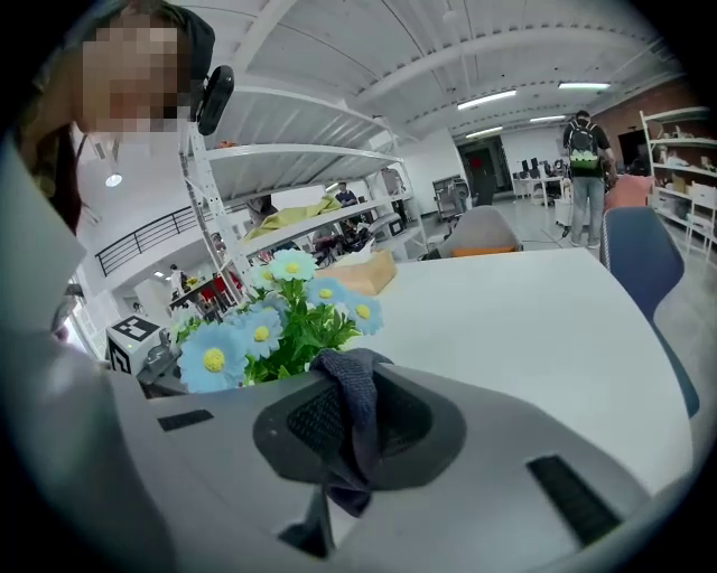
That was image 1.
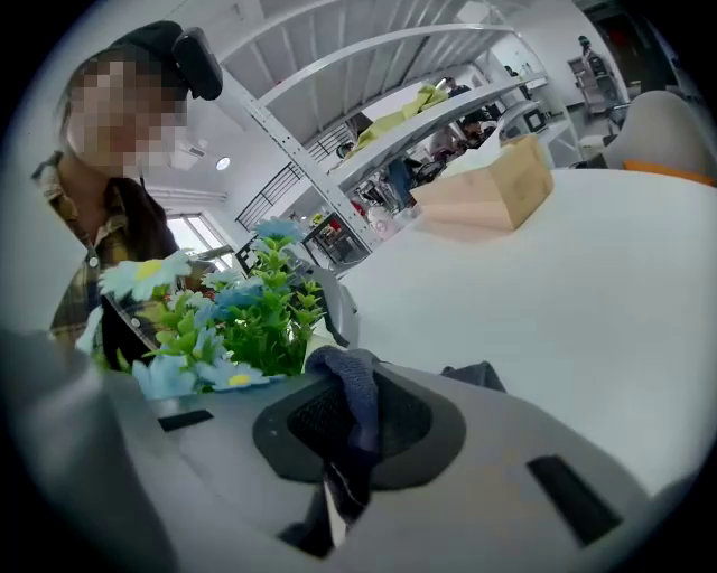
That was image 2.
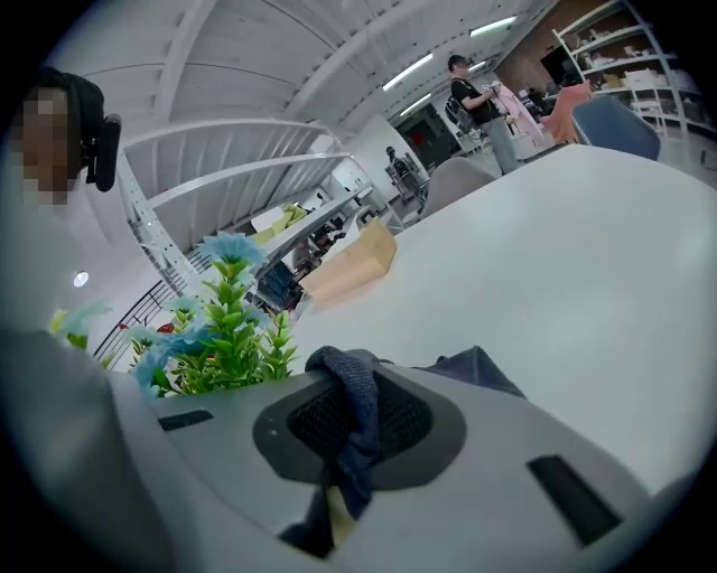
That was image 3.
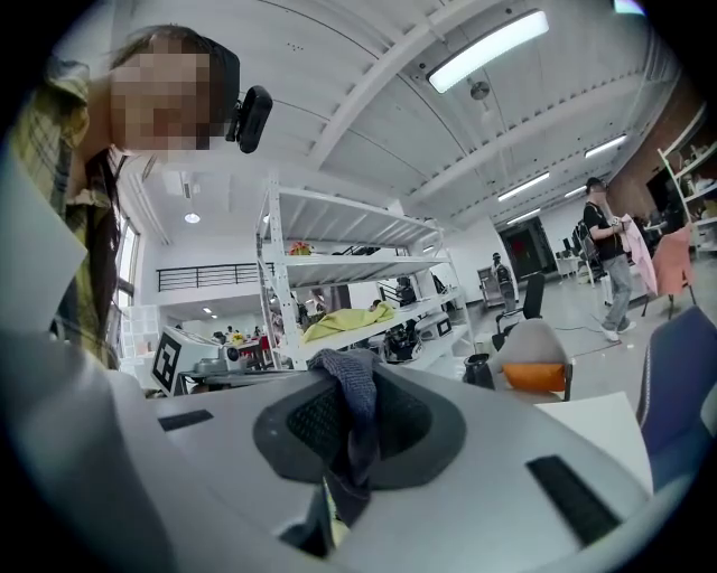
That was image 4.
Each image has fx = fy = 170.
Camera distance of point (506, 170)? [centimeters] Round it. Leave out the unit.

238

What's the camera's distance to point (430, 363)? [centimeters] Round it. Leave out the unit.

114

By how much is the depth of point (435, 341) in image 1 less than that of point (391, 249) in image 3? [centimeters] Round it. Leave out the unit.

13

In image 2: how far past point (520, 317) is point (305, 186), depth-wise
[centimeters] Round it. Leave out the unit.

588

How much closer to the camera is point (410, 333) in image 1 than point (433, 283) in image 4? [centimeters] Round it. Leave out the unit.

202

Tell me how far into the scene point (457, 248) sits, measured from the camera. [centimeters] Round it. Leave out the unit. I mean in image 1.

96

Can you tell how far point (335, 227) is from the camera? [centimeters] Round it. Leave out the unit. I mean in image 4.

141

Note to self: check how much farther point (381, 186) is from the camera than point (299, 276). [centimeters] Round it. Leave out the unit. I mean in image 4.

133

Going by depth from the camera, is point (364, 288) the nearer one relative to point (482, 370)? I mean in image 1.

no

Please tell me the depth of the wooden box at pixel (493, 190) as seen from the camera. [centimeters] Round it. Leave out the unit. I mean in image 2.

14

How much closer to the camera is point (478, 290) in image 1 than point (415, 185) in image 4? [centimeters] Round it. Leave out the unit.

240

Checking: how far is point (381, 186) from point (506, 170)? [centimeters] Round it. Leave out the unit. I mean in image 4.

263

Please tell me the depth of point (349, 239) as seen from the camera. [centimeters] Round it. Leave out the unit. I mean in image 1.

157

